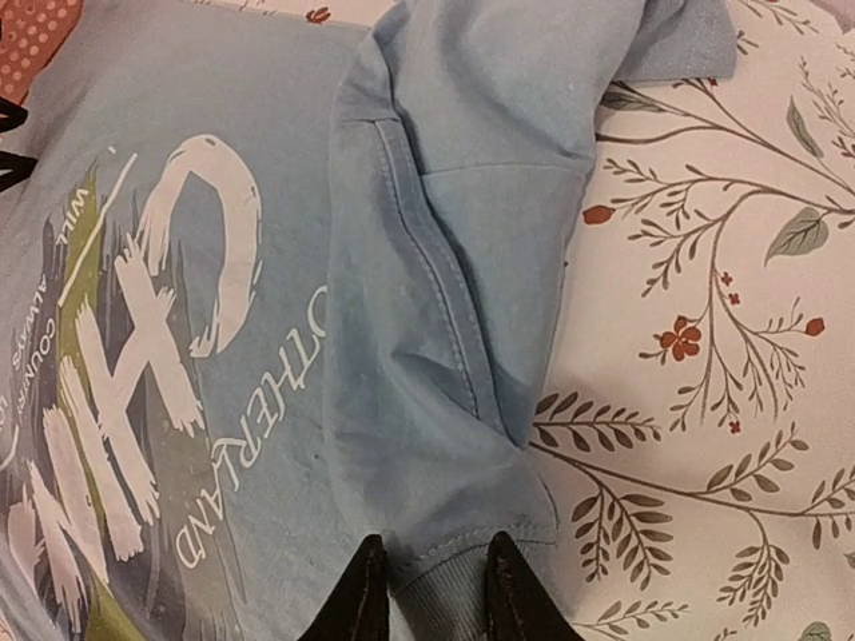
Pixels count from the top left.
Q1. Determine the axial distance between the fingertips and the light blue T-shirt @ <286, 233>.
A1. 101 mm.

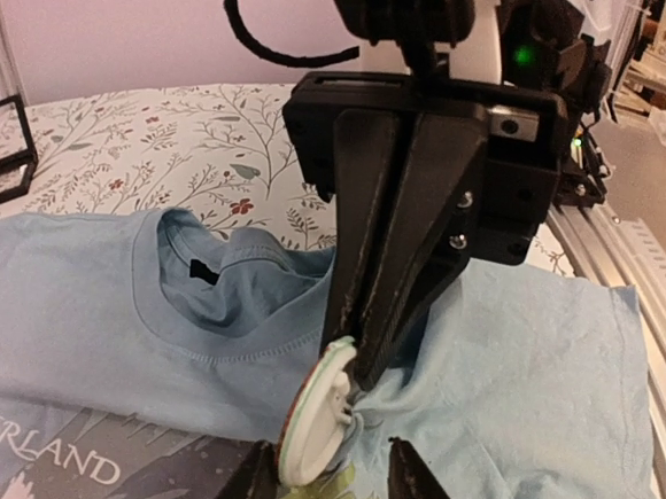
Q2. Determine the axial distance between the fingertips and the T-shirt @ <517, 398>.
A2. 75 mm.

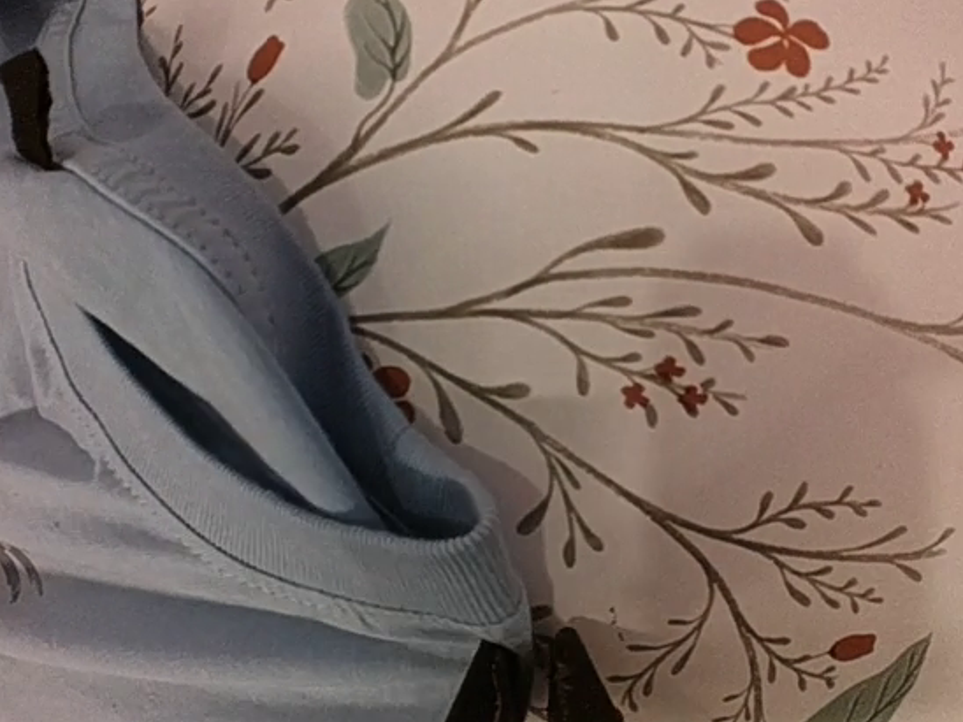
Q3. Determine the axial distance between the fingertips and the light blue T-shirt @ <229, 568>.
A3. 8 mm.

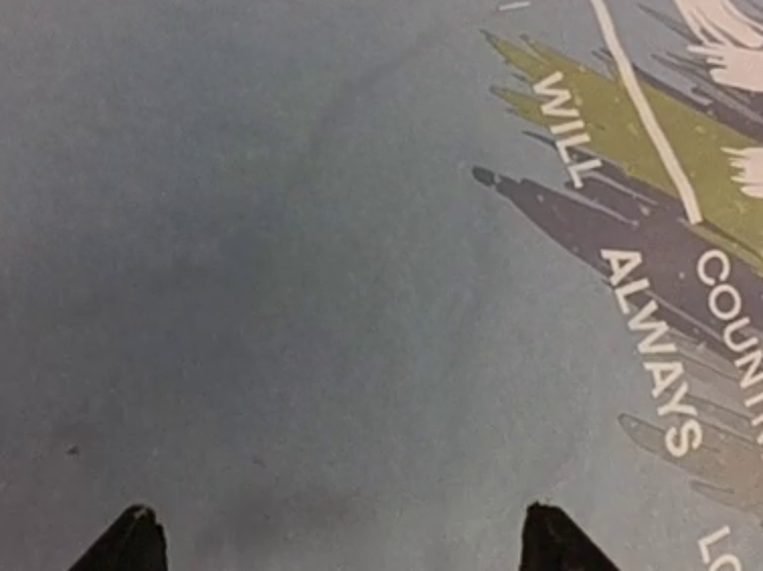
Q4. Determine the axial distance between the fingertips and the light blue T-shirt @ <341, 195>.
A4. 120 mm.

